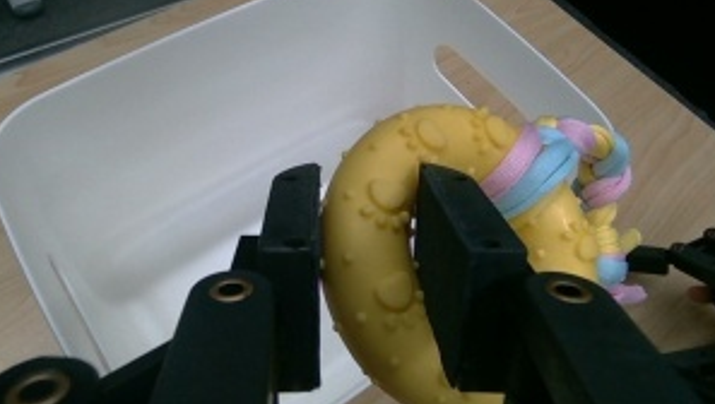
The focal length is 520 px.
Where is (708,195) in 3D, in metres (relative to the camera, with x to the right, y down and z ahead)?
(0.288, -0.006, 0.451)

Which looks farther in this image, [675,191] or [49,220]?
[675,191]

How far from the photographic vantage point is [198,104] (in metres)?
0.288

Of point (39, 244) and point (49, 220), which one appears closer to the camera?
point (39, 244)

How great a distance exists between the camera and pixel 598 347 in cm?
6.4

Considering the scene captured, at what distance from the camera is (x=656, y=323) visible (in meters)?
0.381

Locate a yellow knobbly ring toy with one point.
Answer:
[381,270]

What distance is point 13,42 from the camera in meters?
1.128

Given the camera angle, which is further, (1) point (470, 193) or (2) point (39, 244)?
(2) point (39, 244)

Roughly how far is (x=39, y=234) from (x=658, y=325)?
0.390 metres

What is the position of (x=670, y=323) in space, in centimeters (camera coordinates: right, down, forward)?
(21.7, 8.4, 38.3)

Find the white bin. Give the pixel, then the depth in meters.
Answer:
[167,143], 0.293 meters

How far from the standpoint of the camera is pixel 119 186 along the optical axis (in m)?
0.291

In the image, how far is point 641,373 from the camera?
2.38 inches

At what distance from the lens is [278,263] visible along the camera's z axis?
0.254 feet

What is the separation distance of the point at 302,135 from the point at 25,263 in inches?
8.94

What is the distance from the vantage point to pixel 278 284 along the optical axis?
78mm

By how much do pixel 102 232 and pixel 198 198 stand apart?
0.222 ft

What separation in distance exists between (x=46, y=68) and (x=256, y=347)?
42.5cm
